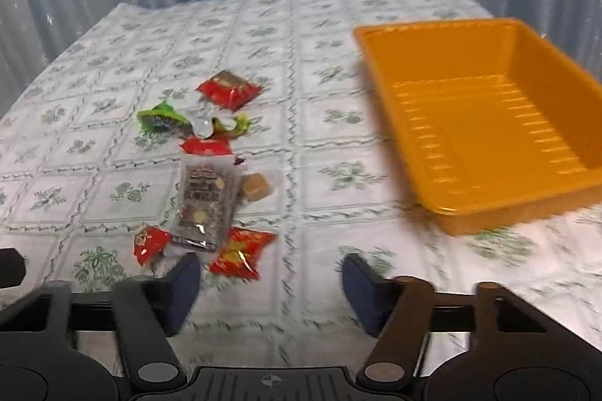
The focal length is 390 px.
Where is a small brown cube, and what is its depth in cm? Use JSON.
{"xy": [254, 185], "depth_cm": 31.4}
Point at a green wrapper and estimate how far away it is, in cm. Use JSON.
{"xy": [162, 119], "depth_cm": 39.4}
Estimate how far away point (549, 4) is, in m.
0.73
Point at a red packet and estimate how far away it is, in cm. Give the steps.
Pixel: (229, 89)
Edge pixels: (205, 81), (250, 101)
Apparent span = √((250 − 205)² + (101 − 81)²) = 49 px
True span ≈ 5.7 cm
Distance from the camera = focal length × true span / apparent span = 390 × 5.7 / 49 = 45.4 cm
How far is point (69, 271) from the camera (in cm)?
28.3
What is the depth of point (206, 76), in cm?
49.5
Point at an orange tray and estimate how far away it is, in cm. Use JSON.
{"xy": [468, 47], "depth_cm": 38.5}
